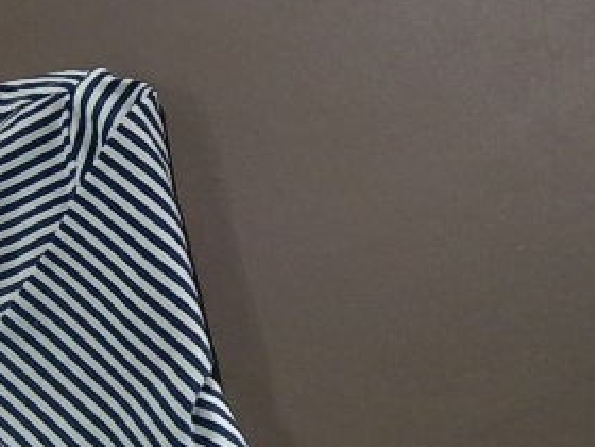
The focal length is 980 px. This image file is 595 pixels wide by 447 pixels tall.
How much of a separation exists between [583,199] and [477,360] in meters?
0.064

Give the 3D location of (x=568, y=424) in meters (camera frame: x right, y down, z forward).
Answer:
(0.086, 0.064, 0.316)

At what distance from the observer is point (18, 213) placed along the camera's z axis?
385 mm

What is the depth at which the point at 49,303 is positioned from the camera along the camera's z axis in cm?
37.3

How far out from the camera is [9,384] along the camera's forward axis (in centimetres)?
36.8

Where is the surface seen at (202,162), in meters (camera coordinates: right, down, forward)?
(-0.036, -0.023, 0.376)

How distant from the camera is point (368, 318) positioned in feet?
1.124

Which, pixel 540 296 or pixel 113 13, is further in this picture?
pixel 113 13

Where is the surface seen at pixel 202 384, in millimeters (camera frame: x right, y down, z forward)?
(-33, 55, 335)

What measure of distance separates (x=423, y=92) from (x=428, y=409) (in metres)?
0.113

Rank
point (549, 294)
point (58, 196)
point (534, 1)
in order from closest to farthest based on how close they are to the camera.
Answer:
point (549, 294)
point (534, 1)
point (58, 196)

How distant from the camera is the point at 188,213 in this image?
373mm

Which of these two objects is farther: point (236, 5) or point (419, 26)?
point (236, 5)

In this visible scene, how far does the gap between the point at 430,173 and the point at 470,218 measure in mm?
22

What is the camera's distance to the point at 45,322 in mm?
371

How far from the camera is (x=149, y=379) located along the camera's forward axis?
1.132 ft

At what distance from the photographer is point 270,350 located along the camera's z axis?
1.148 feet

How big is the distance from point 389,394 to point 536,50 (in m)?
0.130

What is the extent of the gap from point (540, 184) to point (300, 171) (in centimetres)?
8.5

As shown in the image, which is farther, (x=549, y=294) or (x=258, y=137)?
(x=258, y=137)

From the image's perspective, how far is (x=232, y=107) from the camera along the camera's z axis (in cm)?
37.9

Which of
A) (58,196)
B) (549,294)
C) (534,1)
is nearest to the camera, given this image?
(549,294)

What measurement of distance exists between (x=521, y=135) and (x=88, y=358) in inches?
6.92
